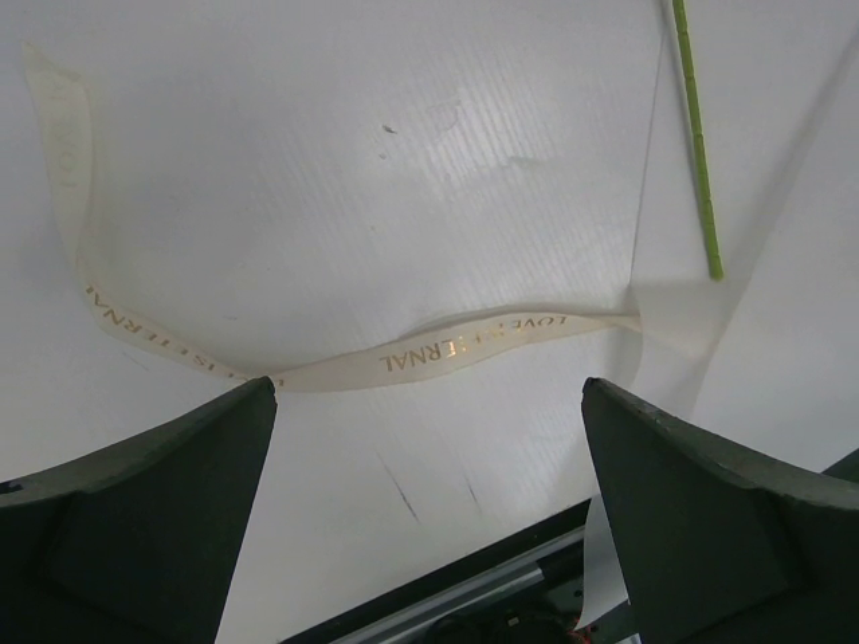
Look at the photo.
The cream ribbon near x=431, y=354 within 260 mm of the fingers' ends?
yes
